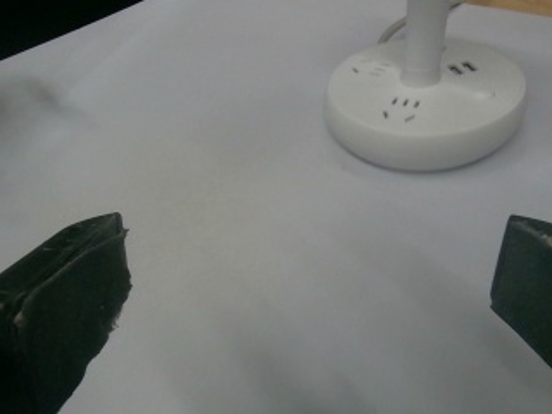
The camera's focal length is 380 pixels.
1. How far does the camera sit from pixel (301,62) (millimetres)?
Around 334 mm.
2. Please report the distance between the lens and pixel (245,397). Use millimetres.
Around 153 mm.
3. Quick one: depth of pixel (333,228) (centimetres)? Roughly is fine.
Around 20 cm.
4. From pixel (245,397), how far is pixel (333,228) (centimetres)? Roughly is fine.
Around 9 cm.
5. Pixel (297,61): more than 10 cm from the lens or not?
Yep.
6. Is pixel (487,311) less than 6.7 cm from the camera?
Nope.
